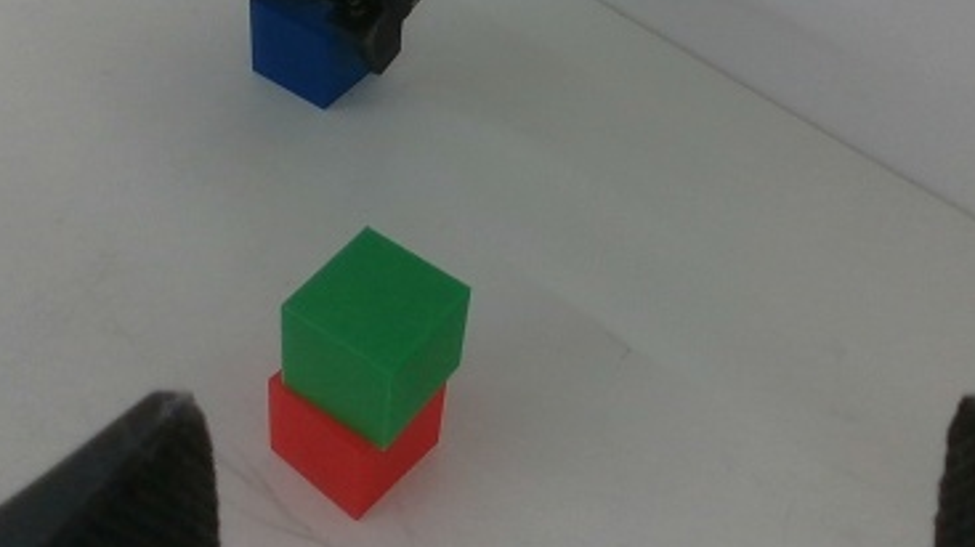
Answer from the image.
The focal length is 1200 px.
Please report the distance between the fingertips and the green cube at (375, 327). Tell me briefly.
Answer:
The straight-line distance between the gripper tips and the green cube at (375, 327) is 0.312 meters.
